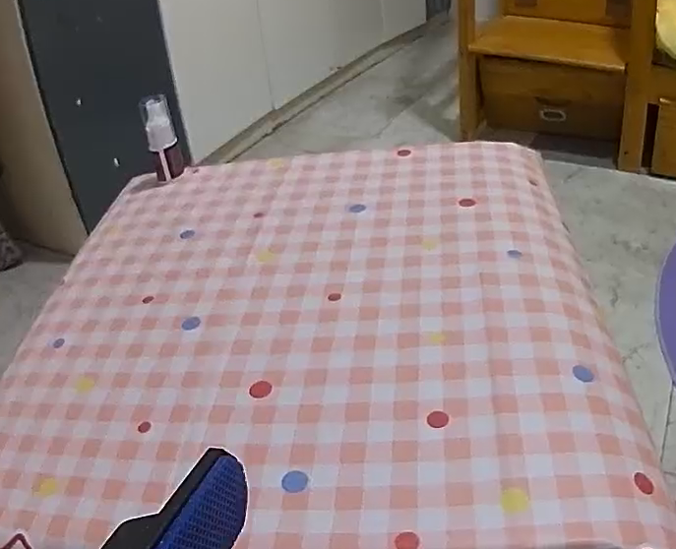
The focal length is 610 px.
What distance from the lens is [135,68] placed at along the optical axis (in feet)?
4.355

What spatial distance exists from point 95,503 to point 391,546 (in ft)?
0.585

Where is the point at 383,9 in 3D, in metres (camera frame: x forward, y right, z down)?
(2.228, 0.138, -1.039)

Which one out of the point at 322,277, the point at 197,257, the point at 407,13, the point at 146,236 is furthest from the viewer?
the point at 407,13

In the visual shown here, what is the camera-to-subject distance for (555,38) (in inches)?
56.65

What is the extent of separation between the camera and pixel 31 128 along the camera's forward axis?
120.9 cm

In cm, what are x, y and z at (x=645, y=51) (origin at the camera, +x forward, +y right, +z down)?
(119.2, 67.8, -52.4)

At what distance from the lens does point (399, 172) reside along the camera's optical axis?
59.6 cm

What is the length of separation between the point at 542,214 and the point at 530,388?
0.224 metres

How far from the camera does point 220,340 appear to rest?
42.4cm

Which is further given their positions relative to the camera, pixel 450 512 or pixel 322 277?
pixel 322 277

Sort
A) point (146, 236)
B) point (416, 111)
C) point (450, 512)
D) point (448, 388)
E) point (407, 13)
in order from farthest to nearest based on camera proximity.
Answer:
1. point (407, 13)
2. point (416, 111)
3. point (146, 236)
4. point (448, 388)
5. point (450, 512)

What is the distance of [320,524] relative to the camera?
0.957 feet

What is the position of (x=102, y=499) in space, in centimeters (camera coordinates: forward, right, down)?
(32.6, -14.6, 12.8)

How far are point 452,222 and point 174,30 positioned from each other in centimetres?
118.1

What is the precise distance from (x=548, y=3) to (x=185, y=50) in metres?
1.016

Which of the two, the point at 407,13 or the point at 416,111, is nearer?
the point at 416,111

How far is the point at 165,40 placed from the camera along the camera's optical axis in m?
1.388

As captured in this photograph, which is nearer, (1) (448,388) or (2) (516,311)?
(1) (448,388)

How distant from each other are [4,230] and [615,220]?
4.985ft

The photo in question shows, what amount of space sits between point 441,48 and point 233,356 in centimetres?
226.1

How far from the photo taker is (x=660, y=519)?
0.874ft

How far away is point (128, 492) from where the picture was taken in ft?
1.072
